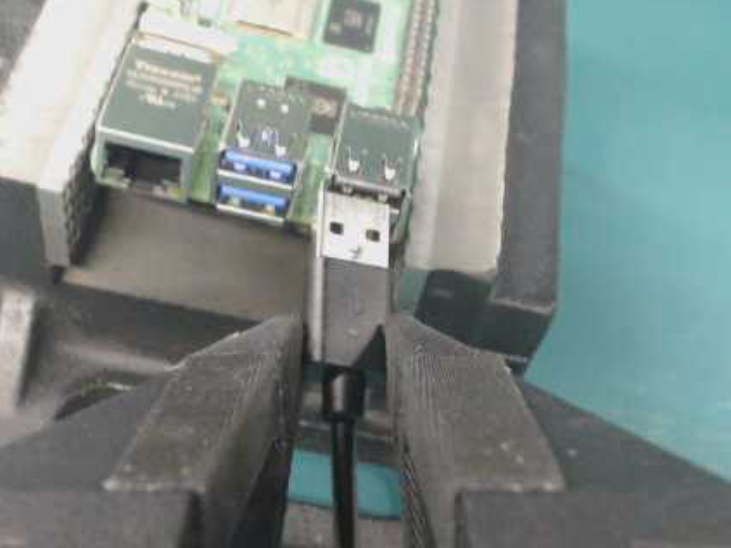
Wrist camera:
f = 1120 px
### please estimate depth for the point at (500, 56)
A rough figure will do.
24 cm

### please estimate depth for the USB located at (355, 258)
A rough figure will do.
18 cm

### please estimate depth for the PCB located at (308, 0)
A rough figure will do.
24 cm

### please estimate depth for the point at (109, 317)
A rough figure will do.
22 cm

